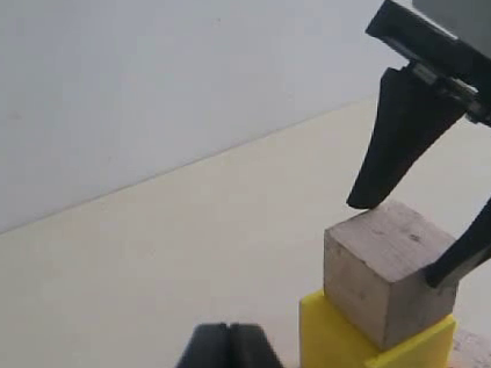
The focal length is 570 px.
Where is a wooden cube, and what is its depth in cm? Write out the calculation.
Position in the image: (377, 251)
Opposite edges: (333, 302), (451, 238)
Apparent span = √((451 - 333)² + (302 - 238)²) = 134 px
Real span ≈ 6.9 cm
Distance from the camera = focal length × real span / apparent span = 570 × 6.9 / 134 = 29.4 cm
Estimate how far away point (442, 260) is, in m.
0.27
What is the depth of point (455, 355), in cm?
41.4
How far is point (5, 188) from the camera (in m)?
0.62
